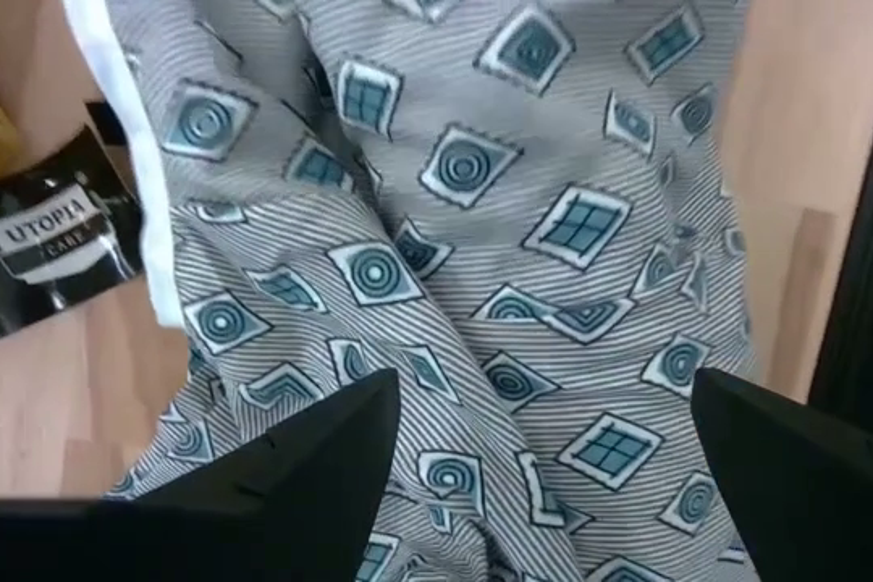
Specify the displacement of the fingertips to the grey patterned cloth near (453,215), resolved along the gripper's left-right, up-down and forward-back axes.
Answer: left: 2.2 cm; up: 3.0 cm; forward: 3.0 cm
